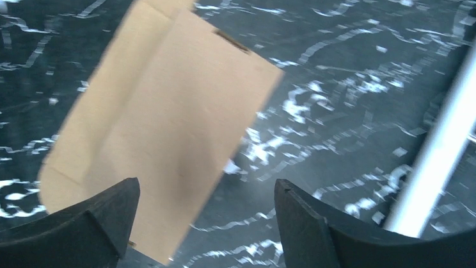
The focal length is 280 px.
(1) Facing the lens head-on, would the cardboard @ (x=159, y=133) be off to your left or right?
Solution: Right
(2) Should a rope on the cardboard @ (x=159, y=133) be pulled rightwards to centre it in the frame?
Solution: Yes
